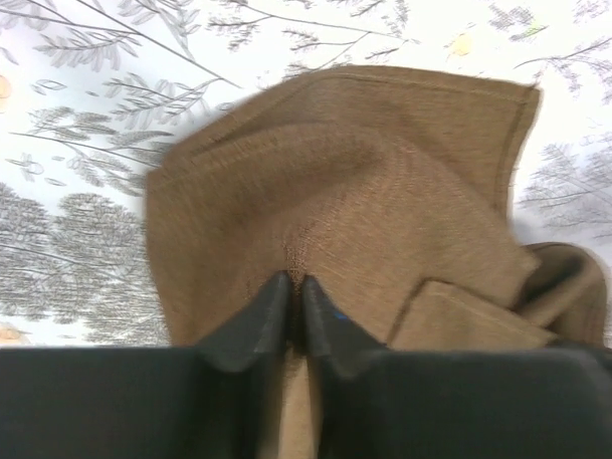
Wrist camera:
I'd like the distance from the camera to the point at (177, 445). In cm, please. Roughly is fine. 3
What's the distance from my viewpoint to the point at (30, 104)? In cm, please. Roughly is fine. 17
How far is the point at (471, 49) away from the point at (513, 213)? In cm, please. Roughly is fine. 11
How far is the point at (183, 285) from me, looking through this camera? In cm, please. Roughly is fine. 20
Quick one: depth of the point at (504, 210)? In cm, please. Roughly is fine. 25
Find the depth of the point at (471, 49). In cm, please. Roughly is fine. 21
